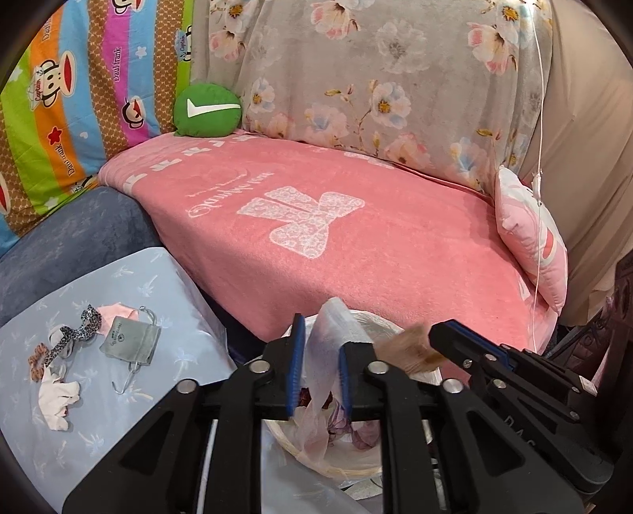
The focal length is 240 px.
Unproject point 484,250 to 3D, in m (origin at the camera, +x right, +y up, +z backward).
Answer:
(0.402, 0.022, -0.507)

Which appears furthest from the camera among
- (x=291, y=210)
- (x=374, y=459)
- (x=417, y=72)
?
(x=417, y=72)

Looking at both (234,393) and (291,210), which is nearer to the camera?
(234,393)

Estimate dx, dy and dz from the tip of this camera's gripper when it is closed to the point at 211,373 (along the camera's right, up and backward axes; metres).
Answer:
(-0.147, -0.118, -0.144)

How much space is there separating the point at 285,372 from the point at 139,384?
31.1 centimetres

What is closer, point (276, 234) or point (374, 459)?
point (374, 459)

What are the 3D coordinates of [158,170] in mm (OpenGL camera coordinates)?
(-536, 290, -626)

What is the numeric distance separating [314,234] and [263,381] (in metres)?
0.40

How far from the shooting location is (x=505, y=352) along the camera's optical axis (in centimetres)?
11.5

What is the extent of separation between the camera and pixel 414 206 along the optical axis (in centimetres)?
61.7

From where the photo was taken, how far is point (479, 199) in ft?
2.46

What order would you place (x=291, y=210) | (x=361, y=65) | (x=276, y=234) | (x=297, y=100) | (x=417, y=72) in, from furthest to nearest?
1. (x=297, y=100)
2. (x=361, y=65)
3. (x=417, y=72)
4. (x=291, y=210)
5. (x=276, y=234)

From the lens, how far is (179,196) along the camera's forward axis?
0.52 m

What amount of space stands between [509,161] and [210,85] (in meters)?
1.34

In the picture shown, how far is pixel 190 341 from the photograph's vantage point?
30.3 centimetres

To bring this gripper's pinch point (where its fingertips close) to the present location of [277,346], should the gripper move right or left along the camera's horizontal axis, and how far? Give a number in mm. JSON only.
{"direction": "left", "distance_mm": 17}

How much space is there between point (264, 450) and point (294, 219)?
0.42 meters

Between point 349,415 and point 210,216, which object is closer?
point 349,415

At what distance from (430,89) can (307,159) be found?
0.50m

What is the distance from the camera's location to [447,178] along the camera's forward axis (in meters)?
0.79

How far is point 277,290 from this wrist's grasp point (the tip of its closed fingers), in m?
0.30

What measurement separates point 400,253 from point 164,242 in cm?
63.1

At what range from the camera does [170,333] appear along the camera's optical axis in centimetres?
30.3

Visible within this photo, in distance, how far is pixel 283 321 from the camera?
0.45 meters

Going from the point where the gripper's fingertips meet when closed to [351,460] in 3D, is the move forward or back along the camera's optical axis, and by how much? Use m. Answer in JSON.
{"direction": "forward", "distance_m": 0.081}

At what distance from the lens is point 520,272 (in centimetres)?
50.3

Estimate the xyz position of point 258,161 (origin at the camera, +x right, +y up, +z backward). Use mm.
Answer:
(-206, 318, -734)
